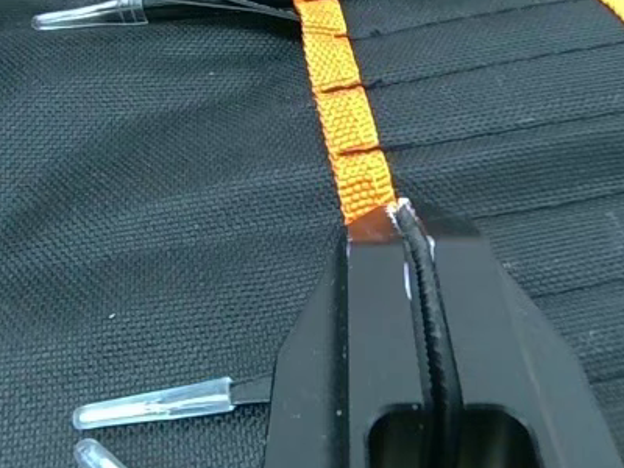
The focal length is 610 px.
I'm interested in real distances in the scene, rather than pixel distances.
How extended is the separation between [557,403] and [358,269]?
0.026 metres

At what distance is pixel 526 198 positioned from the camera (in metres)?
0.107

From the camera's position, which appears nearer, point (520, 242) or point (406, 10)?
point (520, 242)

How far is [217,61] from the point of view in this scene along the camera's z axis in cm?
13.0

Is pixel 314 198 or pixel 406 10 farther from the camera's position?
pixel 406 10

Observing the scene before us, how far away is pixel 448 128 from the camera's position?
0.366 feet

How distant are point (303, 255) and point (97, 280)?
35mm

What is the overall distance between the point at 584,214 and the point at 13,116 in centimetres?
11.0

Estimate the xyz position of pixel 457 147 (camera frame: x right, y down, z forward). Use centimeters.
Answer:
(2.6, -1.6, 10.9)

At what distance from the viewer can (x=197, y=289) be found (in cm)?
10.6

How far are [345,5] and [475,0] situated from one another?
2.9cm

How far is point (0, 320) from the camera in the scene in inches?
4.16

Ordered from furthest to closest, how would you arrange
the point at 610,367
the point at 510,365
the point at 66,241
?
the point at 66,241 → the point at 610,367 → the point at 510,365

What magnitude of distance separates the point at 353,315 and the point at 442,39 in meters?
0.079

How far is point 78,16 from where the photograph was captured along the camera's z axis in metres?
0.135

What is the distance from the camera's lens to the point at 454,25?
12.9 cm

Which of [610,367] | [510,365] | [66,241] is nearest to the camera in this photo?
[510,365]

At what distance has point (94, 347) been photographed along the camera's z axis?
102 mm

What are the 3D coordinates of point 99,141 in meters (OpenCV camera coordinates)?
(-0.041, -0.018, 0.120)

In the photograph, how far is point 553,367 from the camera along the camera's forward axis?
2.49 inches

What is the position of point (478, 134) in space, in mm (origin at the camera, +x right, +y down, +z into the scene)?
(30, -18, 110)

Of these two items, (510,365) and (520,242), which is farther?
(520,242)

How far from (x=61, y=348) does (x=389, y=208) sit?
5.7 cm
